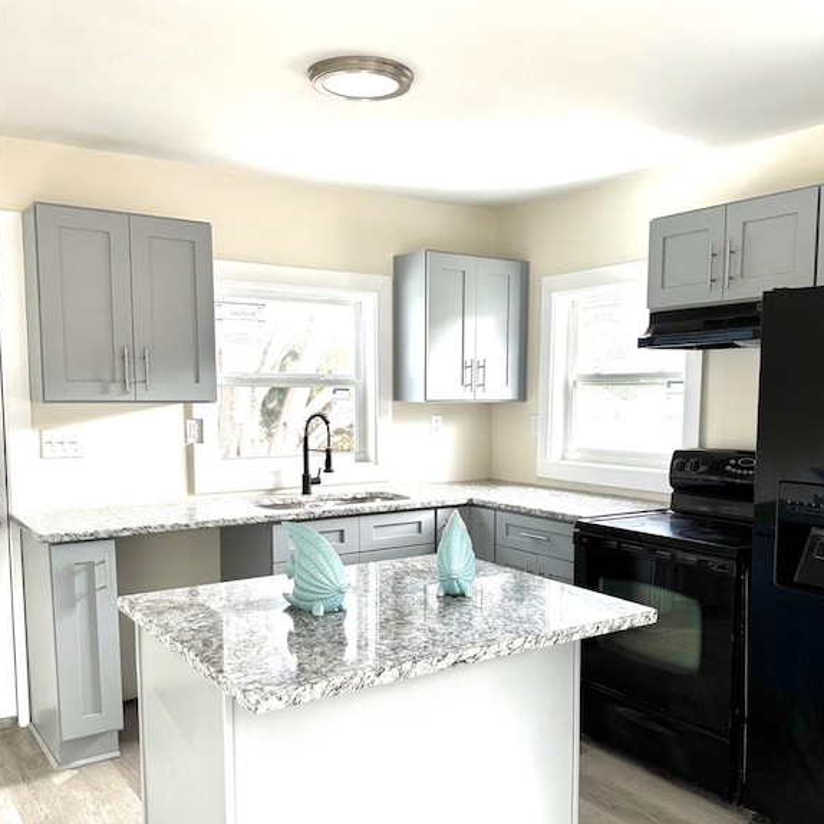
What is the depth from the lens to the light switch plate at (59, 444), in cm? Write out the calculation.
Opposite edges: (39, 444), (83, 444)
Real size across the view ≈ 18.3 cm
Size in pixels = 83 − 39 = 44 px
Focal length ≈ 870 px
Depth = focal length × real size / size in pixels = 870 × 18.3 / 44 = 361.8 cm
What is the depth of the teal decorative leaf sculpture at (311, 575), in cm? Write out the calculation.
Opposite edges: (311, 528), (314, 616)
Real size across the view ≈ 21.3 cm
Size in pixels = √((314 − 311)² + (616 − 528)²) = 88 px
Depth = focal length × real size / size in pixels = 870 × 21.3 / 88 = 210.6 cm
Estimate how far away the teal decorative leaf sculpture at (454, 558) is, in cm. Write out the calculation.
Opposite edges: (456, 509), (456, 597)
Real size across the view ≈ 22.3 cm
Size in pixels = 597 − 509 = 88 px
Depth = focal length × real size / size in pixels = 870 × 22.3 / 88 = 220.5 cm
